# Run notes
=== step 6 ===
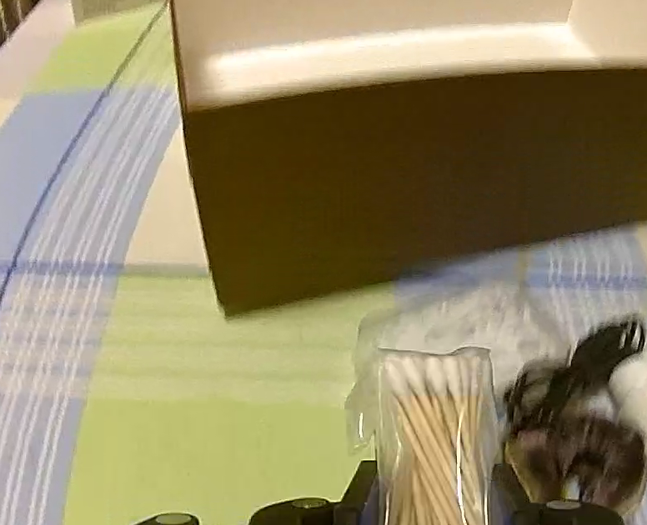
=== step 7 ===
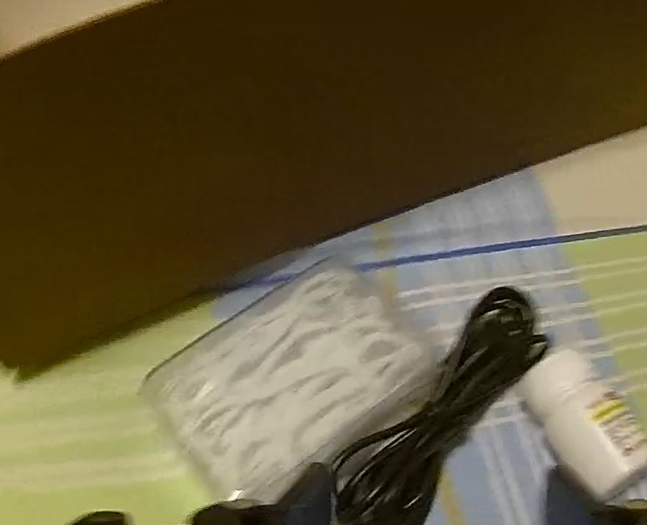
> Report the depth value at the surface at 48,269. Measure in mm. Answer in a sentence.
In camera coordinates, the surface at 48,269 has a depth of 190 mm.
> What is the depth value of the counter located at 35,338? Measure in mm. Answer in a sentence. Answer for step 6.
The photo places the counter located at 35,338 at a depth of 294 mm.
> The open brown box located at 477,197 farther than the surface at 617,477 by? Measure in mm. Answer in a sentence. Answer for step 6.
The range offset of the open brown box located at 477,197 beyond the surface at 617,477 is 78 mm.
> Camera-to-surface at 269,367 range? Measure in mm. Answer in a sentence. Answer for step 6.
Looking through the camera, the surface at 269,367 is about 283 mm away.
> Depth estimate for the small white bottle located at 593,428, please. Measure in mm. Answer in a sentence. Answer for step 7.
The photo places the small white bottle located at 593,428 at a depth of 166 mm.
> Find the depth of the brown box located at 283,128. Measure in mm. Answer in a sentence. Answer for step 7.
Along the camera's viewing axis, the brown box located at 283,128 is 195 mm out.
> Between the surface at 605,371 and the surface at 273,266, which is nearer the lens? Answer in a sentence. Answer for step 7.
In the comparison between the surface at 273,266 and the surface at 605,371, the closer to the camera is the surface at 605,371.
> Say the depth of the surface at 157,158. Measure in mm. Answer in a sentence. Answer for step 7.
The surface at 157,158 lies at roughly 181 mm from the camera.
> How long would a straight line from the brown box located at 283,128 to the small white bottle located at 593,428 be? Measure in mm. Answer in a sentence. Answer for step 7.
From the brown box located at 283,128 to the small white bottle located at 593,428 it is 133 mm.
